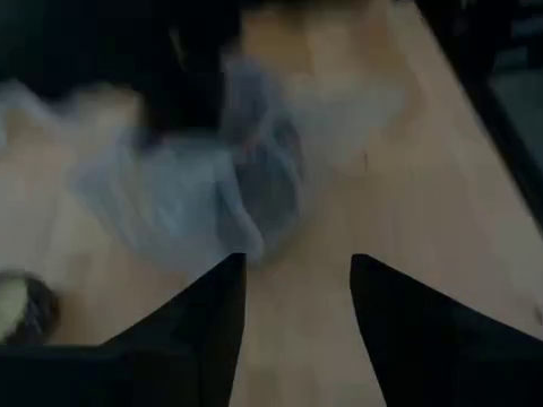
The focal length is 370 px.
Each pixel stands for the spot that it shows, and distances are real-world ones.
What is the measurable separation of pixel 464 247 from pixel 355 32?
25.0 centimetres

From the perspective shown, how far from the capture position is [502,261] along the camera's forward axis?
23.9cm

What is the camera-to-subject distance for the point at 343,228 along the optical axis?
0.273 meters

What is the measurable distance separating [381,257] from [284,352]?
0.303 feet

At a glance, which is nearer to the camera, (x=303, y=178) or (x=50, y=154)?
(x=303, y=178)

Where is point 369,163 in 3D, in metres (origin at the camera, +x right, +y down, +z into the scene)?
(0.079, -0.032, 0.298)

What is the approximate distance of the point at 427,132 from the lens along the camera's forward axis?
30.1 cm

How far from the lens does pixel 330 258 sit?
263 mm

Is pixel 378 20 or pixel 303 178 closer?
pixel 303 178

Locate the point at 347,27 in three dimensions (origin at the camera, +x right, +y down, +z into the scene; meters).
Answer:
(0.080, -0.186, 0.389)

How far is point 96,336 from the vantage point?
10.51 inches

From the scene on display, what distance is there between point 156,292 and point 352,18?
34.0 cm

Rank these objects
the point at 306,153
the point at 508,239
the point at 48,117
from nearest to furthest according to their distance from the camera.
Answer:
1. the point at 508,239
2. the point at 306,153
3. the point at 48,117

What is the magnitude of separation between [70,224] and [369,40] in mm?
339

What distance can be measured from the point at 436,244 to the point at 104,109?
1.190ft

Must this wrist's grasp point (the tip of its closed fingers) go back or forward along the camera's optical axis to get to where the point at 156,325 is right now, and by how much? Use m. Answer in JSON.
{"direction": "back", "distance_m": 0.047}

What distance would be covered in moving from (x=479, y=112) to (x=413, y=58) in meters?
0.085

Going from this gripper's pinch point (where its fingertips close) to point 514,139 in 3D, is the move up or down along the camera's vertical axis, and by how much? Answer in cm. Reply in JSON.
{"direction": "up", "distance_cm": 6.9}

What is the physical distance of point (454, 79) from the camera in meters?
0.323

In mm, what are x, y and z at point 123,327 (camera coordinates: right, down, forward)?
(-110, 92, 267)

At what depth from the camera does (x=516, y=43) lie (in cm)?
50.7

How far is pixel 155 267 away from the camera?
28.8 cm

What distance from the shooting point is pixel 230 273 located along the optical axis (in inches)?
3.51

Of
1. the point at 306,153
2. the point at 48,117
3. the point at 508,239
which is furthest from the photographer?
the point at 48,117

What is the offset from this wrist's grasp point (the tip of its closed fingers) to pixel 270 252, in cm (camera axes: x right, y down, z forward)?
(-0.8, 1.7, 16.6)

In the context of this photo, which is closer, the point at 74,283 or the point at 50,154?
the point at 74,283

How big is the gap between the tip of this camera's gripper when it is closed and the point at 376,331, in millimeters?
30
